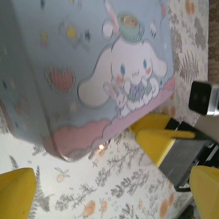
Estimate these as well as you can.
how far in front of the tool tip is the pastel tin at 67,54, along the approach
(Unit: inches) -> Close to 1.4 inches.
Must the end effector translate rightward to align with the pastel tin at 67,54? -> no
